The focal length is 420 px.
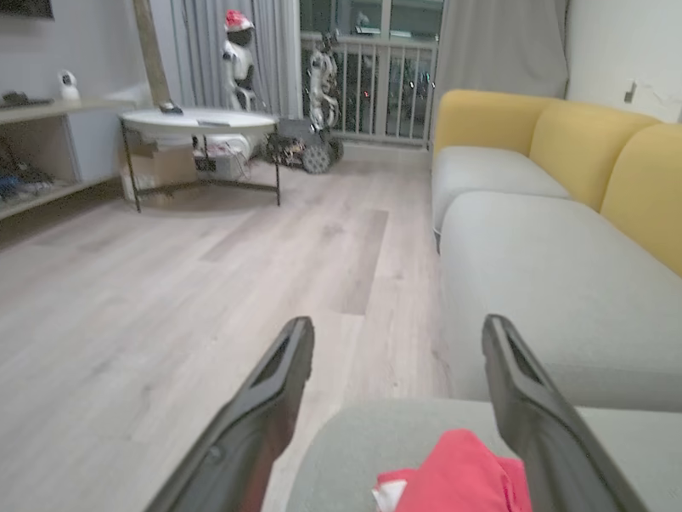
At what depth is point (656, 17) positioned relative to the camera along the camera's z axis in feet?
5.986

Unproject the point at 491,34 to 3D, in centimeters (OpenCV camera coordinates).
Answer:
(116.2, -171.5, 316.2)

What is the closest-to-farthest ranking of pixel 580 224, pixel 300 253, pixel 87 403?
pixel 87 403
pixel 580 224
pixel 300 253

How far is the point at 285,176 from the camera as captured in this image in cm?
309.6

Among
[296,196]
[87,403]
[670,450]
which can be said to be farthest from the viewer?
[296,196]

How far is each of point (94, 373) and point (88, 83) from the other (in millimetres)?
2065

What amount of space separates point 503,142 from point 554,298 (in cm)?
207.4

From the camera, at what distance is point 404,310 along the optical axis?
4.789ft

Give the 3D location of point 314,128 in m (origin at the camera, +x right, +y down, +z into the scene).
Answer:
(-0.189, -0.960, 3.246)

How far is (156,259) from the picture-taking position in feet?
5.926

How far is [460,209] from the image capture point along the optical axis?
57.96 inches

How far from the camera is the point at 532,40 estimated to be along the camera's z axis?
306.3cm

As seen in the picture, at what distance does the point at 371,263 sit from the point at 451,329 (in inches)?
32.01

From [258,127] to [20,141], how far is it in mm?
1072

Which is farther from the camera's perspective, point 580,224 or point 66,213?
point 66,213

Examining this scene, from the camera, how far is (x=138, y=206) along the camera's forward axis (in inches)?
91.22

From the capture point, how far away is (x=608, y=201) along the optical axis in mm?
1524

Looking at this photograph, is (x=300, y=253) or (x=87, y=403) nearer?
(x=87, y=403)

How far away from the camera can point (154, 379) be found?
114.4cm

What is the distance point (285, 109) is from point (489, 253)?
3033 millimetres

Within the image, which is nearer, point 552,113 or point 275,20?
point 552,113

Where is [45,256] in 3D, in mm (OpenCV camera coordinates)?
(-1169, 3, 1822)

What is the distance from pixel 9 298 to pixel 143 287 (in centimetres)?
40.5
